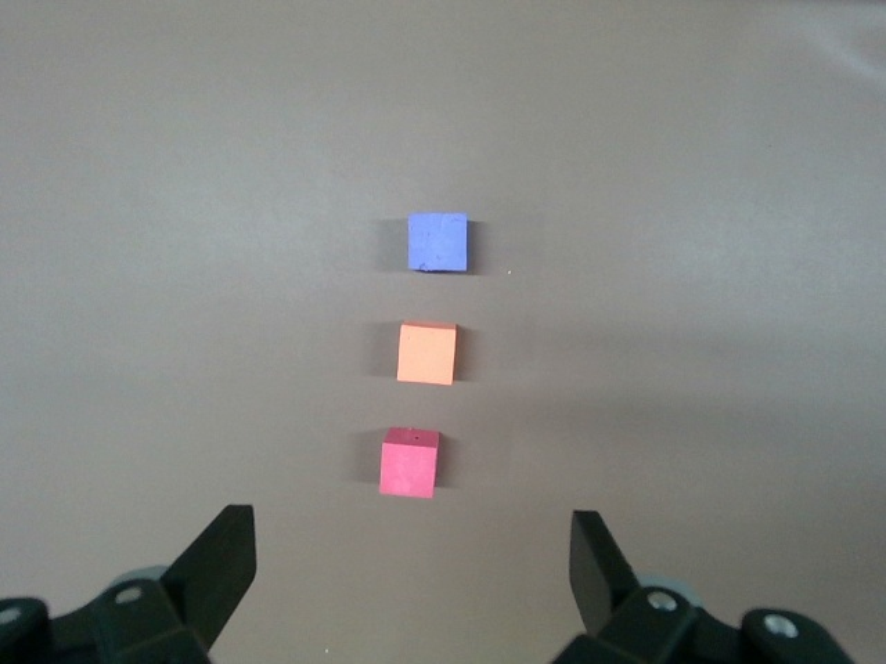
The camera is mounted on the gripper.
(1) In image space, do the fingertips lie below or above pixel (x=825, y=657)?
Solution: Above.
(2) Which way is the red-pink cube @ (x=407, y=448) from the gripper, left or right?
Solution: left
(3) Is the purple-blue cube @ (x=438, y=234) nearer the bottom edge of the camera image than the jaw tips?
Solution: No.
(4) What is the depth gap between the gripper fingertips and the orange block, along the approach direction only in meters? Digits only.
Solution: 0.407
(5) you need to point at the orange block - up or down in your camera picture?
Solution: up
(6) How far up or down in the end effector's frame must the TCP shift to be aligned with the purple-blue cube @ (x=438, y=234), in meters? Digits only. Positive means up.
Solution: 0.135
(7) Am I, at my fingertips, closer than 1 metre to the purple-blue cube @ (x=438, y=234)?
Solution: Yes.
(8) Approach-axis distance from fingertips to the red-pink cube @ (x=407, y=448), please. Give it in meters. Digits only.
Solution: 0.421
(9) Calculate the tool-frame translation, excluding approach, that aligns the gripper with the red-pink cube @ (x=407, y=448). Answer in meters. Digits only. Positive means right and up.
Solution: -0.034, -0.098
